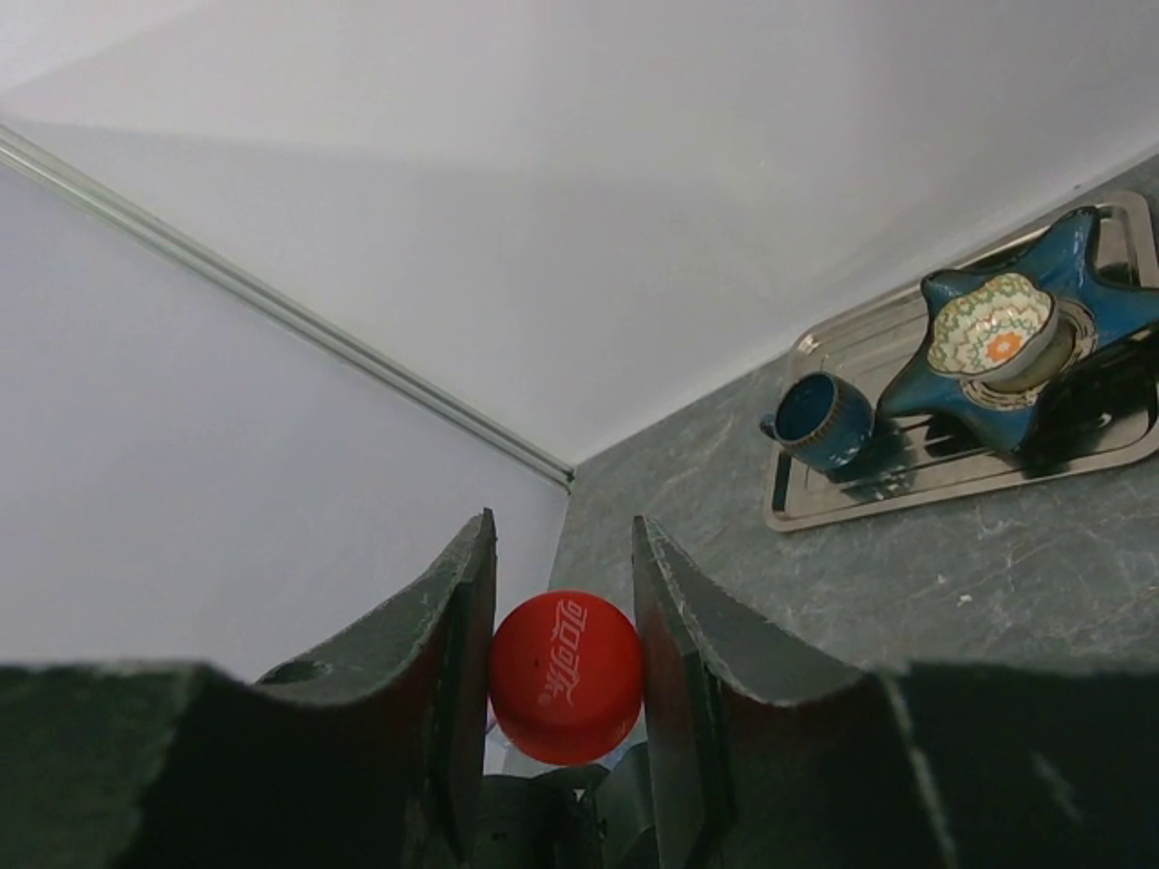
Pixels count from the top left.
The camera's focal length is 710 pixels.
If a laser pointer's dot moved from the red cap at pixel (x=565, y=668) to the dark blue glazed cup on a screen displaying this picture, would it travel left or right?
right

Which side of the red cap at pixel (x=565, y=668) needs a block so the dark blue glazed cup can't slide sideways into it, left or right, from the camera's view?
right

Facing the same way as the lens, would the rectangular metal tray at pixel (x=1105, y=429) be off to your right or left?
right

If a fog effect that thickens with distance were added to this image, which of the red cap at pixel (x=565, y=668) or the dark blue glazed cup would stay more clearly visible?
the red cap

